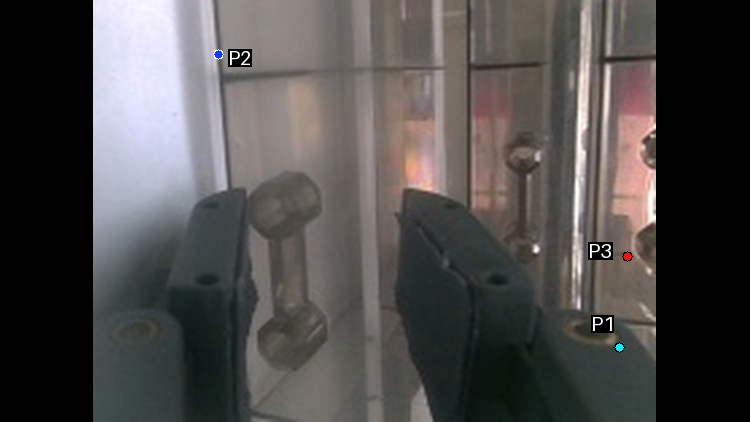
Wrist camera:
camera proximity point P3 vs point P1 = Point P1.
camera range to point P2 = 3.9 inches.
